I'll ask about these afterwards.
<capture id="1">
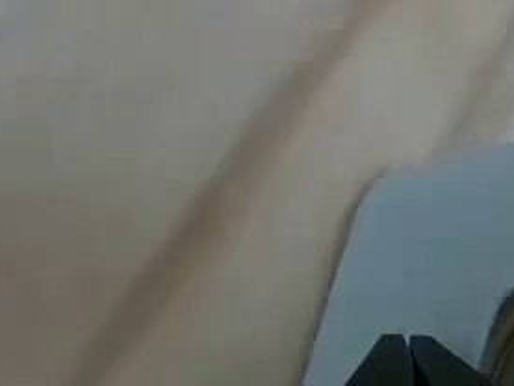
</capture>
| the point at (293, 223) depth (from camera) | 14.2 centimetres |
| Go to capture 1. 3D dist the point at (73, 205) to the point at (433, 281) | 7.5 centimetres |
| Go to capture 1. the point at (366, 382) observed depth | 8.0 centimetres |
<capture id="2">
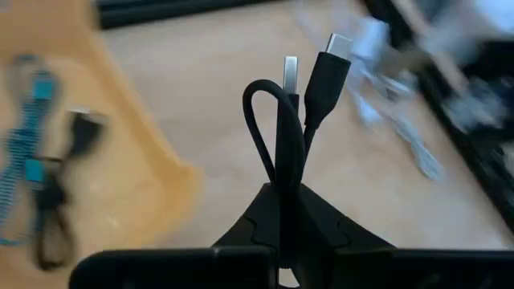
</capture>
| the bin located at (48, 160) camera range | 20.5 centimetres |
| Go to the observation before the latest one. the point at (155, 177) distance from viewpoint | 12.5 centimetres |
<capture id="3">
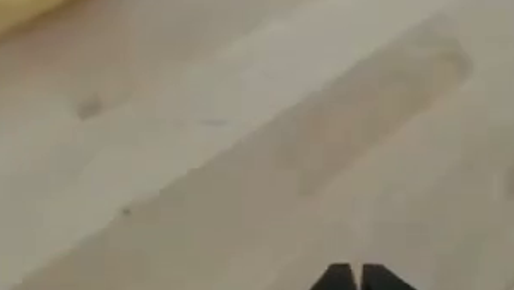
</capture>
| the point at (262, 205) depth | 30.1 centimetres |
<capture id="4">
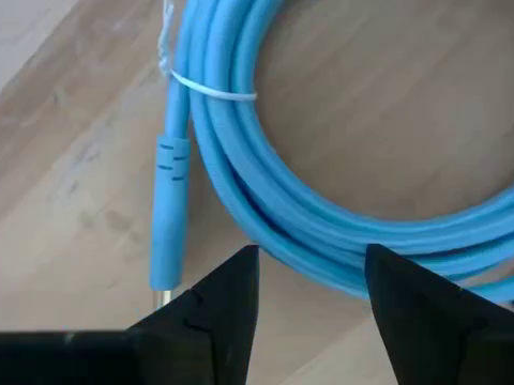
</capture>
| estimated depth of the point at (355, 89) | 10.6 centimetres |
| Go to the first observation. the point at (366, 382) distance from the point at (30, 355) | 6.4 centimetres |
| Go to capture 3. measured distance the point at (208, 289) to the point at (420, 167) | 16.0 centimetres |
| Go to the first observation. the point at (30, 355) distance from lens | 11.3 centimetres |
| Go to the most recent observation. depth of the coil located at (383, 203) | 11.5 centimetres |
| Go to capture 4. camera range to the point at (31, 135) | 12.4 centimetres |
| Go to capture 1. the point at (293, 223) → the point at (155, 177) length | 3.5 centimetres |
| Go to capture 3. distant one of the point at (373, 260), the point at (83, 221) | the point at (373, 260) |
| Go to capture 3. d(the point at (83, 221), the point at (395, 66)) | 21.3 centimetres |
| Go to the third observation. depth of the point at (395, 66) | 35.7 centimetres |
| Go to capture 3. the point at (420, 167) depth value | 35.2 centimetres |
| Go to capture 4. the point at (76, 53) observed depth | 11.5 centimetres |
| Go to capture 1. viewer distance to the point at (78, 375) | 11.7 centimetres |
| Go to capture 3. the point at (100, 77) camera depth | 27.7 centimetres |
